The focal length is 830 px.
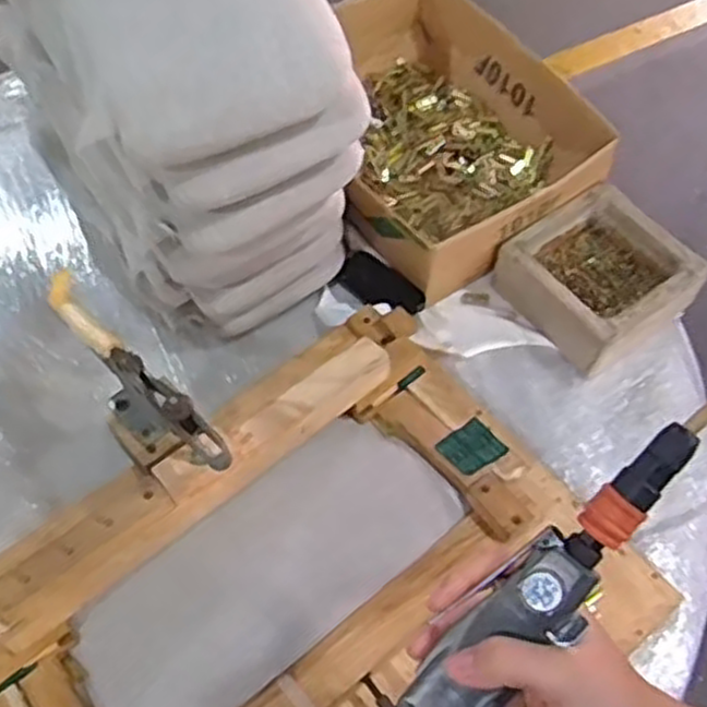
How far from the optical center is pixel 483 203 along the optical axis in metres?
1.04

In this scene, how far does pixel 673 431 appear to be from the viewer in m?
0.45

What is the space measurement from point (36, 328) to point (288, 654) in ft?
1.57

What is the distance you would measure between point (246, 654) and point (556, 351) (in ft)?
1.52

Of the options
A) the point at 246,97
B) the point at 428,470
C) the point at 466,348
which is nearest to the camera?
the point at 246,97

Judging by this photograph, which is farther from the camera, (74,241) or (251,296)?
(74,241)

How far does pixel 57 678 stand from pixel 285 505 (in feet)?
0.79

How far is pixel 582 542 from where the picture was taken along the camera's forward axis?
454mm

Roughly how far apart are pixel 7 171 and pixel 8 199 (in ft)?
0.16

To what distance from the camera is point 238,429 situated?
0.75 m

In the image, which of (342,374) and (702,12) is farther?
(702,12)

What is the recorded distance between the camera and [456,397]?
0.86m

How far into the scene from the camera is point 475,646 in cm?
44.9

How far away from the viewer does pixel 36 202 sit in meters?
1.07

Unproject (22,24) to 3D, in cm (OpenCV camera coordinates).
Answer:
(-33.1, -32.9, 82.3)

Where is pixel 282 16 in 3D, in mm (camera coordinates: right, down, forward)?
(-58, -271, 667)

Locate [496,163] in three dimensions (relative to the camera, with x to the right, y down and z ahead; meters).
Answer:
(0.182, -0.242, 1.063)

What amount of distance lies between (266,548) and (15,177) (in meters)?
0.65

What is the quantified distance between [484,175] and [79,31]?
0.54 meters

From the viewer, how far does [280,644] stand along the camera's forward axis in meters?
0.72

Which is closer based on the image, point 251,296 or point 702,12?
point 251,296

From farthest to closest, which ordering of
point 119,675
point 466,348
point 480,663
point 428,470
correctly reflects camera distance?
point 466,348, point 428,470, point 119,675, point 480,663

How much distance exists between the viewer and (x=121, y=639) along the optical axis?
2.407 ft
